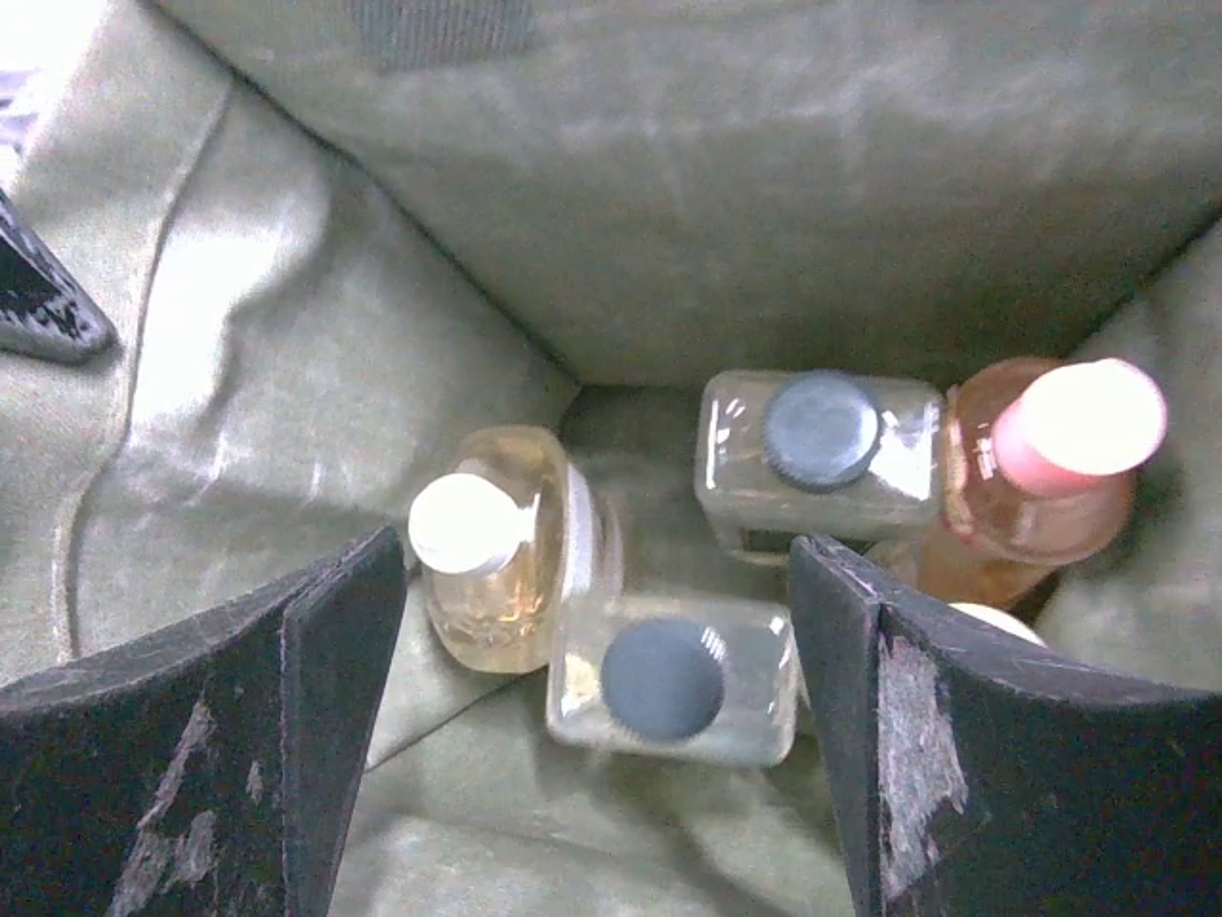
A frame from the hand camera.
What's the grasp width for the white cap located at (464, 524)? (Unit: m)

My estimate is 0.034 m.

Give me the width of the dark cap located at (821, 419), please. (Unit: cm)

3.3 cm wide.

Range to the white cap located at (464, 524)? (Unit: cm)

I'd estimate 22.7 cm.

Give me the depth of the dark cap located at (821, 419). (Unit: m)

I'd say 0.214 m.

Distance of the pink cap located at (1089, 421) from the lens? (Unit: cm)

The pink cap located at (1089, 421) sits about 18.1 cm away.

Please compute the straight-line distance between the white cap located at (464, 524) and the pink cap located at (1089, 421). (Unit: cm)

roughly 17.0 cm

